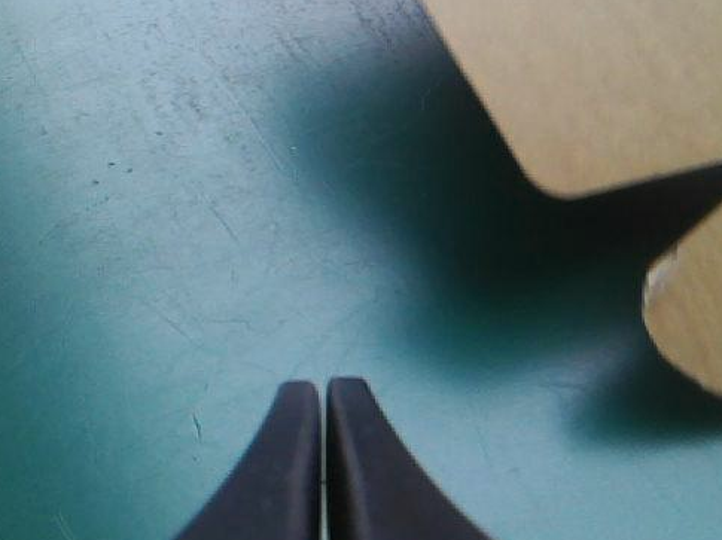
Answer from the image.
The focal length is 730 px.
So how far is the surface at (100,317) from the surface at (547,536) (cm)? They're about 19.1 centimeters apart.
Give me the depth of the surface at (171,310). [cm] 30.8 centimeters.
Compute the depth of the surface at (474,168) in camera coordinates. [cm] 36.5 centimeters.
Which has the larger depth value, the surface at (100,317) or the surface at (97,67)? I think the surface at (97,67).
Report the point-to-point distance between the surface at (438,256) and the surface at (152,411). [cm] Somewhere around 13.9 centimeters.
depth check: the surface at (547,536) beyond the surface at (438,256)? Answer yes or no. no
